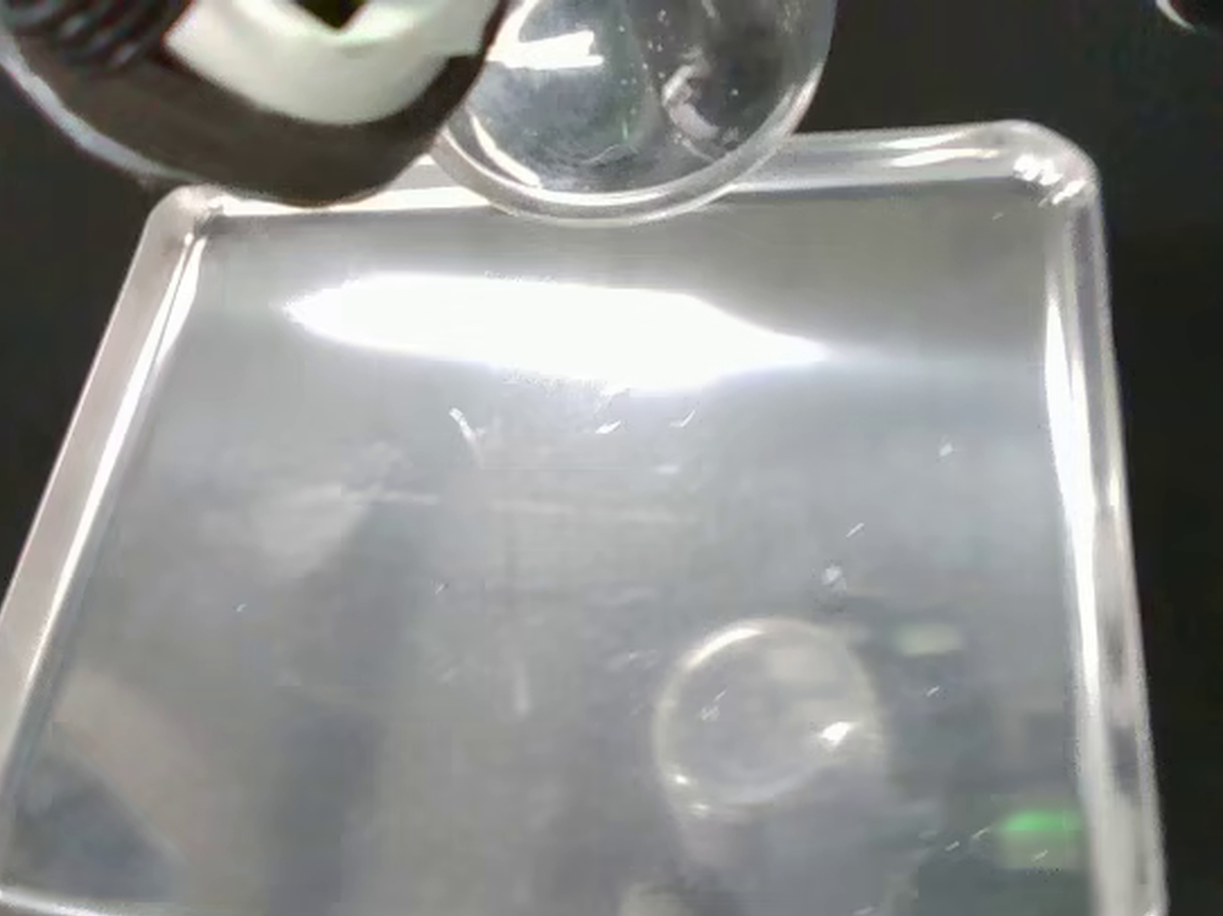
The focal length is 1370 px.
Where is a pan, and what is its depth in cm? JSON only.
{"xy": [583, 565], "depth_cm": 23.2}
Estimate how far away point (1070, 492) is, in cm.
22.1
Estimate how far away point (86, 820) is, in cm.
22.2
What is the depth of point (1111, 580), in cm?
21.1
